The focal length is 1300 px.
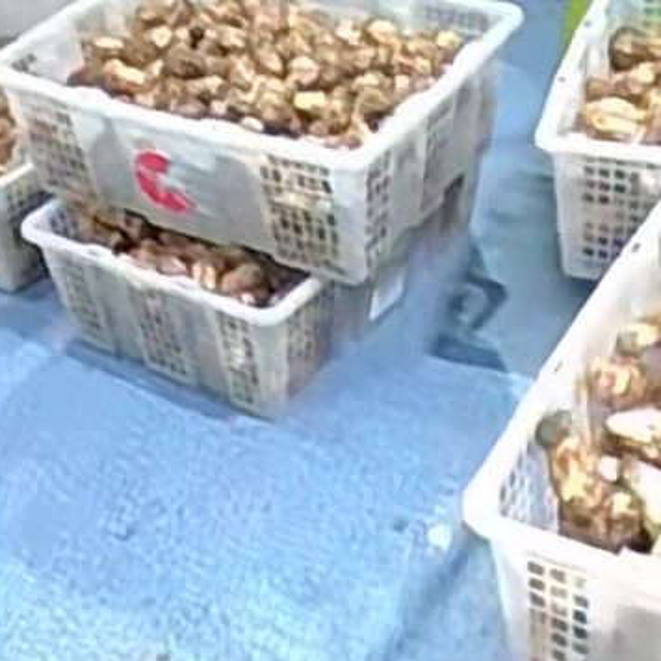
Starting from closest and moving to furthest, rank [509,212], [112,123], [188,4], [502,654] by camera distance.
[502,654], [112,123], [188,4], [509,212]

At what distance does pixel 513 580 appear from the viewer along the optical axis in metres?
0.806

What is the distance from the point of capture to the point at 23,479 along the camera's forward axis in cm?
125.6

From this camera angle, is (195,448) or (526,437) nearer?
(526,437)

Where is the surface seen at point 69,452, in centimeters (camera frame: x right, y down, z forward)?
(-25.7, 12.0, 127.5)

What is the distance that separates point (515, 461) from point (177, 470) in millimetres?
517

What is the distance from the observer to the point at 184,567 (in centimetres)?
117.5

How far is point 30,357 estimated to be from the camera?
4.499 feet

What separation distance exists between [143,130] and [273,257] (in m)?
0.172

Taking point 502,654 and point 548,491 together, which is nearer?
point 548,491

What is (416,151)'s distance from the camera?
117.6 cm

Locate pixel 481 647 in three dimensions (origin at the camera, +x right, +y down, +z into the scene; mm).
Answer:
(124, 261, 1092)

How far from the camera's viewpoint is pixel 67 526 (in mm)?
1203

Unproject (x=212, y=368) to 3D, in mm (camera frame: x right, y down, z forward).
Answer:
(-117, 38, 1291)

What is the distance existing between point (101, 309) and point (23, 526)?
23.6 centimetres

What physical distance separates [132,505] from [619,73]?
607 millimetres

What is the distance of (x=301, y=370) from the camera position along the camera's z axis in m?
1.355

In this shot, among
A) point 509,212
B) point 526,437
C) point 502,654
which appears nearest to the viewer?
point 526,437

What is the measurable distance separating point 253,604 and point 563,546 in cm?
43.6

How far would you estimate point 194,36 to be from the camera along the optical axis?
130.5 centimetres

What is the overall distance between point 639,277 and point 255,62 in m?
0.465

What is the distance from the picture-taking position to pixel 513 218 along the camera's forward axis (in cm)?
155.9

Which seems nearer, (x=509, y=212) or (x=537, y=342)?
(x=537, y=342)
